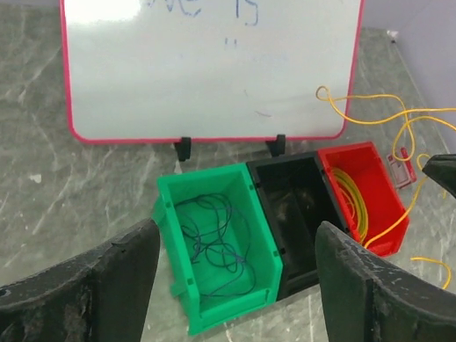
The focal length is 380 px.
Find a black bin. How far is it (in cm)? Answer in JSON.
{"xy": [293, 187], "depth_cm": 60.1}
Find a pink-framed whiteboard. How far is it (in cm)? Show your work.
Pixel: (205, 51)
Opposite edges: (63, 55), (356, 55)
Size in the image = 356 - 63 = 293 px
True size ≈ 41.7 cm
Depth = focal length * true size / size in the image = 380 * 41.7 / 293 = 54.1 cm
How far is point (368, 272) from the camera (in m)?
0.091
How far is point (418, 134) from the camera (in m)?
0.803
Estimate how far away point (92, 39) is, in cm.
45.2
